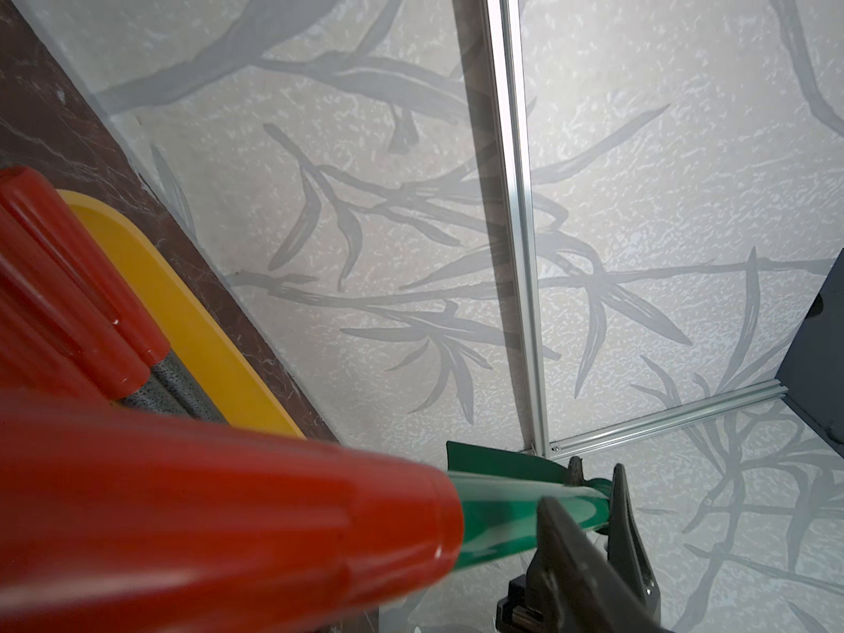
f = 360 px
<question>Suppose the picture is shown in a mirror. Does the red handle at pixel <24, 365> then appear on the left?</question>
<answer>no</answer>
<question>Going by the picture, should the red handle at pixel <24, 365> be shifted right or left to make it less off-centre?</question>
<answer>right</answer>
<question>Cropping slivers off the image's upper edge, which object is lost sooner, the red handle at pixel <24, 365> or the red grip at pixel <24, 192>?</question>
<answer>the red grip</answer>
